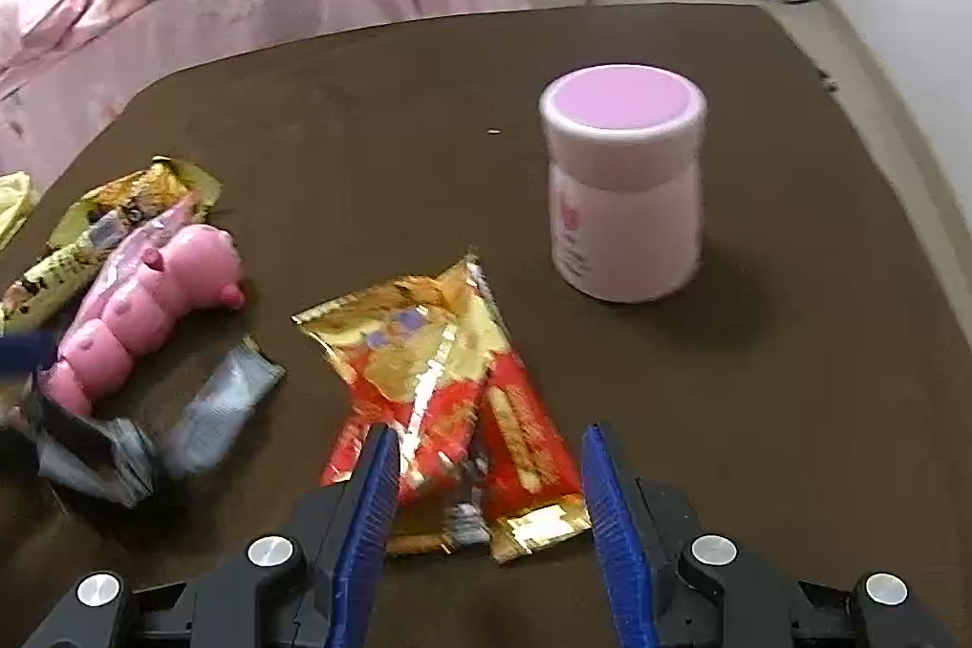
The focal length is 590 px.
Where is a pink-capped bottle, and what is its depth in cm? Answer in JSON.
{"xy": [623, 131], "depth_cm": 15.8}
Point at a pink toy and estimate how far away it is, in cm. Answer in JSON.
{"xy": [183, 277], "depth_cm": 21.0}
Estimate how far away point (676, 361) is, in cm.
17.8
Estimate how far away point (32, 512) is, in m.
0.17
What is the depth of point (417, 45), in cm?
39.6
